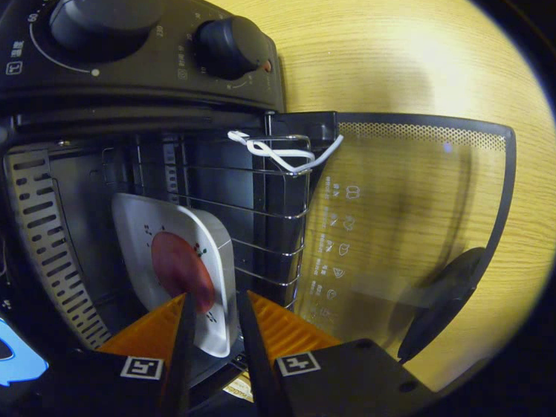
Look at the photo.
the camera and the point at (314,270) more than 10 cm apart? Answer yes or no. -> yes
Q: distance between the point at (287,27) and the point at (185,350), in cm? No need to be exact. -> 24 cm
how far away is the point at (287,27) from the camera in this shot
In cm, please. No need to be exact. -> 14 cm
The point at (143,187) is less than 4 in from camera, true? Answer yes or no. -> no
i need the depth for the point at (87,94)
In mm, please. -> 49 mm
